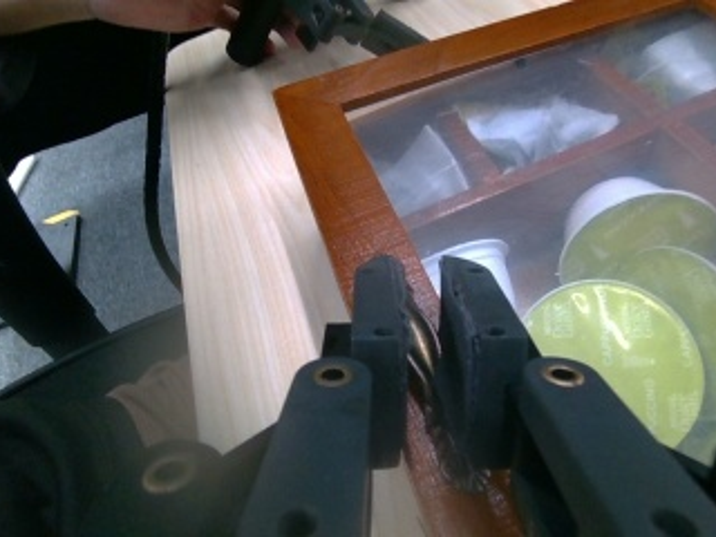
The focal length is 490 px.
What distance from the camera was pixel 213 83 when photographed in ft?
1.20

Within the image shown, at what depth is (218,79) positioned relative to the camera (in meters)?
0.37

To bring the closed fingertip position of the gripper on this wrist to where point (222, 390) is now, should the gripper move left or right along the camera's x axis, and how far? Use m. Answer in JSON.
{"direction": "left", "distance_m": 0.072}

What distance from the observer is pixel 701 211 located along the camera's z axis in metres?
0.15

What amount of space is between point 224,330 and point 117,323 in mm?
1104

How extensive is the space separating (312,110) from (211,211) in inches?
4.41

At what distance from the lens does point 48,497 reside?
0.850 feet

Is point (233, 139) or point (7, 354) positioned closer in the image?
point (233, 139)

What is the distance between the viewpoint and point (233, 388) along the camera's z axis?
0.22 metres

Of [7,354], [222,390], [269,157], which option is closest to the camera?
[222,390]

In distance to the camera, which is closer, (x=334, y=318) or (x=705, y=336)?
(x=705, y=336)

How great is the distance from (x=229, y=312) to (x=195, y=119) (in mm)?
171

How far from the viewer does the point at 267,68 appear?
36.0 cm

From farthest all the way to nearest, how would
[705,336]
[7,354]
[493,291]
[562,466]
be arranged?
[7,354] > [705,336] > [493,291] > [562,466]

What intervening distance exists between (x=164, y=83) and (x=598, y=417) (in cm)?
40.7

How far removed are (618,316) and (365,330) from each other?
0.09 m

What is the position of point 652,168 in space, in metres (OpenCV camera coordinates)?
(0.102, -0.035, 0.164)

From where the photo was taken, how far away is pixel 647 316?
0.446ft

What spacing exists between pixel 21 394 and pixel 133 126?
4.900ft

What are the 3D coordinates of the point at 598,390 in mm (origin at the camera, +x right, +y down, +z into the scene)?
(33, 17, 66)

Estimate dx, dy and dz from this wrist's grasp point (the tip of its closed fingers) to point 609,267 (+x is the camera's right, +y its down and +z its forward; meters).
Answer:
(0.062, -0.007, 0.030)

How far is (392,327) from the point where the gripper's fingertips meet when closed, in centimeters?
3.2

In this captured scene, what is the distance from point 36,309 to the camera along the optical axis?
1.336 feet

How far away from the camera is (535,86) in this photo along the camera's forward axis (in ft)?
0.66

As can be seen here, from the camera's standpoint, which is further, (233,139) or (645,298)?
(233,139)

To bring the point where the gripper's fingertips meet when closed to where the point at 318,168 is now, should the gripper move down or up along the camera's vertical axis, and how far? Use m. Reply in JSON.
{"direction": "up", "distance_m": 0.044}

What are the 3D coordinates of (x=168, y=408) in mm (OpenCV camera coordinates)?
(-117, 87, 305)
